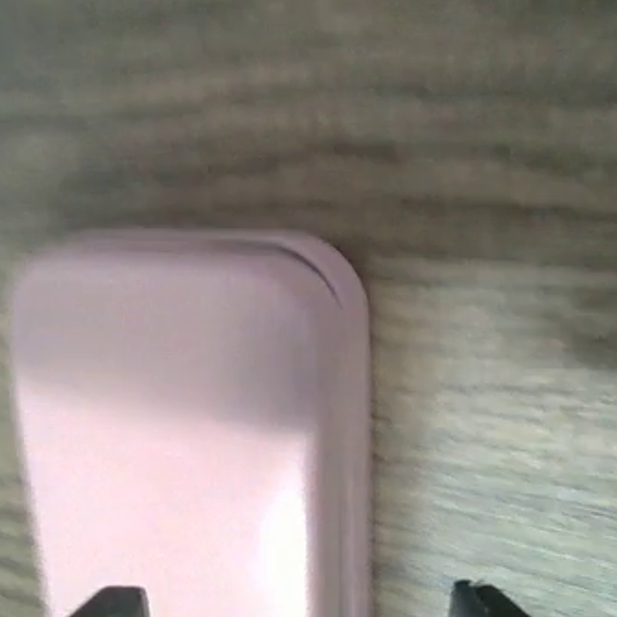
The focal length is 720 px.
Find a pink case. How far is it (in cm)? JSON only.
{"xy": [192, 367], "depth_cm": 12.2}
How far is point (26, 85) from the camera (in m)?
0.16
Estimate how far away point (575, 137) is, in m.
0.12
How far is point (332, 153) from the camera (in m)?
0.14
